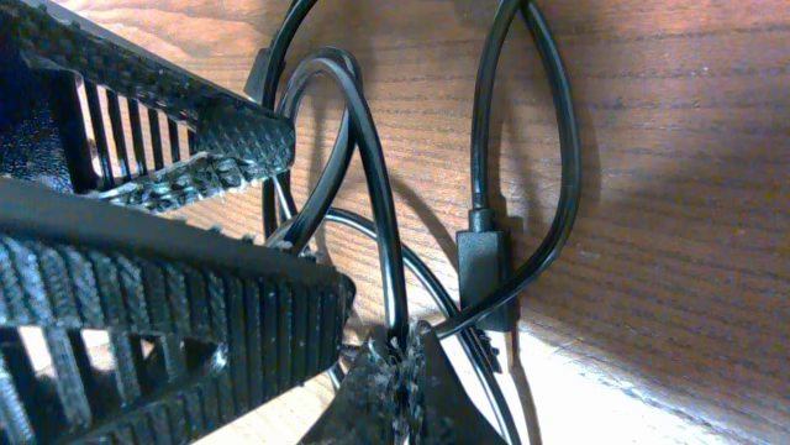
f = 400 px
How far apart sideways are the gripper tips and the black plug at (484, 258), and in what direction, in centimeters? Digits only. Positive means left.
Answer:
-2.4
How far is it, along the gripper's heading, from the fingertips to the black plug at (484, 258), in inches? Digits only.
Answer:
0.8
